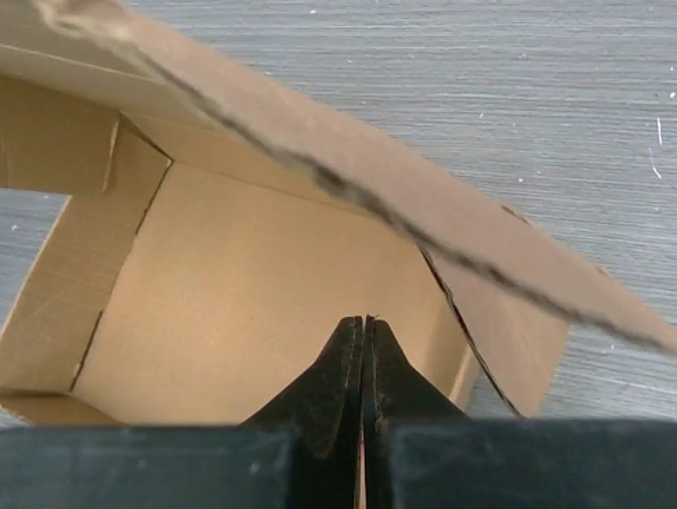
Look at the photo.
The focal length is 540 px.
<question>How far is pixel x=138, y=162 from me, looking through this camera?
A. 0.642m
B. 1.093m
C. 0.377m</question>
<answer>C</answer>
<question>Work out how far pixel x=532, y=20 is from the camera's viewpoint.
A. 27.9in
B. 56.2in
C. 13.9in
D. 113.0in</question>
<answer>C</answer>
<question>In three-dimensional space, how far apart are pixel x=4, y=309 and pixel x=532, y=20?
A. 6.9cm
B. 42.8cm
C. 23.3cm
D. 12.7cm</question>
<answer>B</answer>
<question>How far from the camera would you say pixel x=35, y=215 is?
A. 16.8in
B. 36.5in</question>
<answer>A</answer>
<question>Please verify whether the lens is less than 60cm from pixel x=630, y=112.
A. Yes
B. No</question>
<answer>A</answer>
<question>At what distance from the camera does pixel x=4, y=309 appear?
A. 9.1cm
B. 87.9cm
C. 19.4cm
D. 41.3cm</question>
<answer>D</answer>
